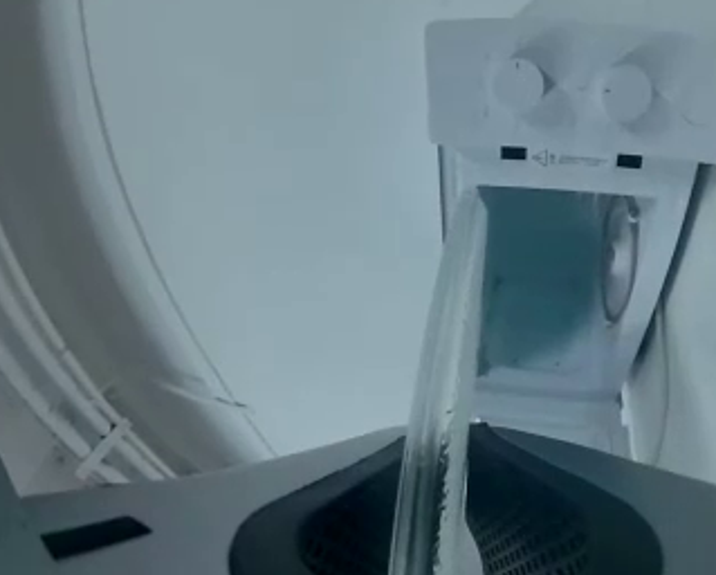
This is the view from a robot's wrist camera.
Give me the depth of the spot at (638, 382). Give it in millimetres.
~329 mm

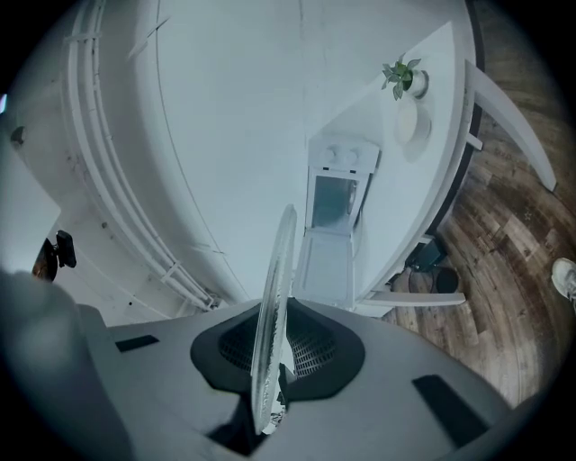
Give me the depth of the spot at (204, 225). Give it in millimetres.
~1456 mm

